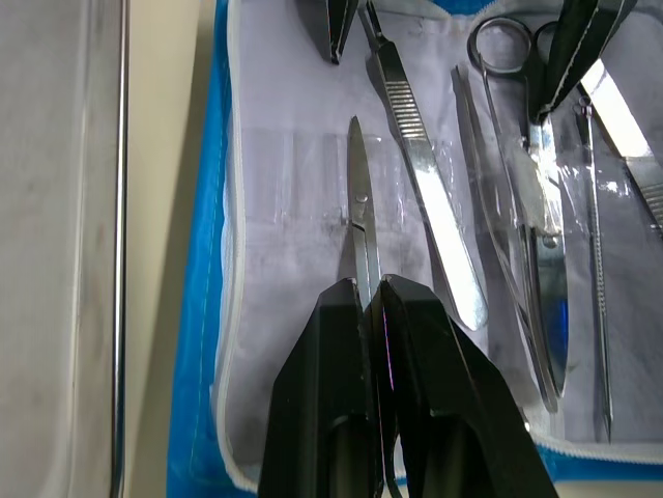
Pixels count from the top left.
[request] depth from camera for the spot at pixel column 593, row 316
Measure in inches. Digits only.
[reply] 4.9
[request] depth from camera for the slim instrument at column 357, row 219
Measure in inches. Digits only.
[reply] 4.9
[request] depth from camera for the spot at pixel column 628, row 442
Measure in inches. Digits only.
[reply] 4.5
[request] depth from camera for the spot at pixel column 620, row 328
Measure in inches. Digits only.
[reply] 4.8
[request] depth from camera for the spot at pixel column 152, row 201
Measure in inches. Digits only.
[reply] 5.6
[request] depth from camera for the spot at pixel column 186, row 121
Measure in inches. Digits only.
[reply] 5.9
